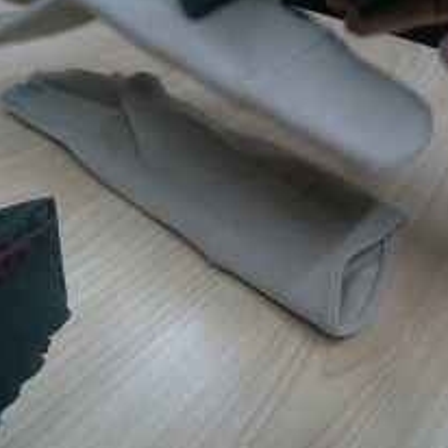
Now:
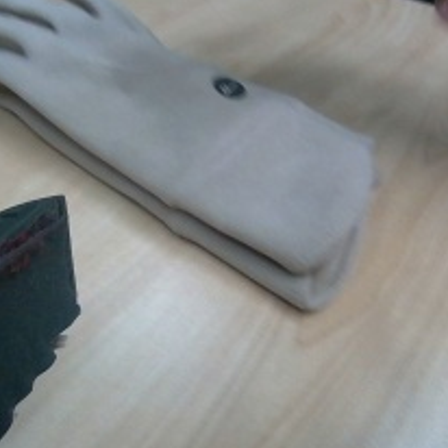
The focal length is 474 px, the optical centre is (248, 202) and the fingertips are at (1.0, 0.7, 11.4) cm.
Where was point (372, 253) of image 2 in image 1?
[399, 291]
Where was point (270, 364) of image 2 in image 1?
[298, 393]
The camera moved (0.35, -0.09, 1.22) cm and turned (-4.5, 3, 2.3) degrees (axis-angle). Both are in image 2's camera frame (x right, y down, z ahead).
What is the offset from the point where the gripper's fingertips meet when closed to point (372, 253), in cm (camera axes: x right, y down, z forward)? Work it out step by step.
Match in image 1: (399, 291)
Lens distortion: small
Corrected for the turn = (399, 291) rotated by (4.5, -3, -2.3) degrees = (373, 246)
Shift in y = 246 - 253 = -7 px, too small to triangulate
Estimated depth: about 18.5 cm
Right of the camera = (x - centre x) * depth / focal length = (372 - 248) * 18.5 / 474 = 4.8 cm
Down from the camera = (y - centre y) * depth / focal length = (253 - 202) * 18.5 / 474 = 2.0 cm
From the fingertips = (right, down, depth) - fingertips = (4.8, 2.0, 18.5) - (1.0, 0.7, 11.4) = (3.8, 1.3, 7.1) cm
If I closed now, would that point be between the fingertips? no
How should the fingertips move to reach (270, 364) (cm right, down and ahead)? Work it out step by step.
Match in image 1: (298, 393)
Lens distortion: small
Corrected for the turn = (298, 393) rotated by (4.5, -3, -2.3) degrees = (279, 349)
Shift in y = 349 - 364 = -15 px
Pixels from centre = 349 - 202 = 147 px
Depth = (focal length * move down - pixels from centre * move ahead) / shift = (474 * (-0.09) - 147 * 1.22) / (-15) = (-42.66 - 179.34) / (-15) = -222 / (-15) = 14.8 cm
Right of the camera = (x - centre x) * depth / focal length = (270 - 248) * 14.8 / 474 = 0.7 cm
Down from the camera = (y - centre y) * depth / focal length = (364 - 202) * 14.8 / 474 = 5.1 cm
From the fingertips = (right, down, depth) - fingertips = (0.7, 5.1, 14.8) - (1.0, 0.7, 11.4) = (-0.3, 4.4, 3.4) cm
If I closed now, would that point be between the fingertips? no
